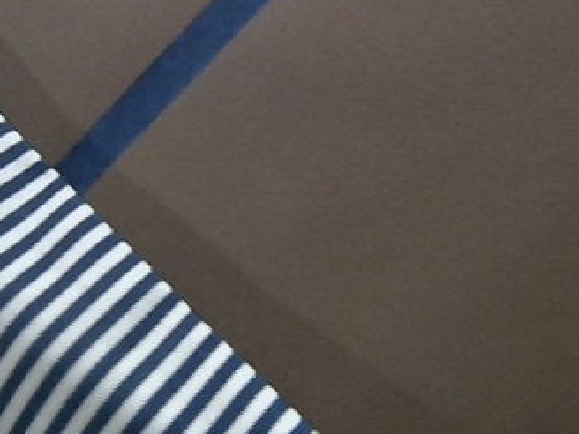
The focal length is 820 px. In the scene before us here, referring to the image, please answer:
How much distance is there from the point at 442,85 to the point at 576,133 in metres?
0.028

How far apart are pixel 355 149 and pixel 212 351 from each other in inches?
2.06

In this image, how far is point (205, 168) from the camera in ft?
0.600

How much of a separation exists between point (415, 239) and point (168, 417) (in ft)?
0.204

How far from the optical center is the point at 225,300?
0.182m

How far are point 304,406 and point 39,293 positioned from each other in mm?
61

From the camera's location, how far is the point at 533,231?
17.0 centimetres

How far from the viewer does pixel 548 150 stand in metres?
0.169

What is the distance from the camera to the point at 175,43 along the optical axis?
7.24 inches

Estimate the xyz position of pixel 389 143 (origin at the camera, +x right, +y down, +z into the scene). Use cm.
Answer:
(2.1, -1.6, 17.5)

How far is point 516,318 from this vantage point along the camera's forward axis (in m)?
0.171

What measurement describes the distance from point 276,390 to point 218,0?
0.087 m

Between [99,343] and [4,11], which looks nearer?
[99,343]

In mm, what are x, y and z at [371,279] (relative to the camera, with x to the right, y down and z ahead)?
(17, 13, 176)

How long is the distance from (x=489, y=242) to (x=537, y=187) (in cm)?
1.5

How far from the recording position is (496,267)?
17.1cm

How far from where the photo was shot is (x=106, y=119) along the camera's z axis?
0.187 metres

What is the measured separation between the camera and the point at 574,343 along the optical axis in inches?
6.65

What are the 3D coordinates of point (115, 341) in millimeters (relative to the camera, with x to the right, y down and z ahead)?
(-36, 26, 170)
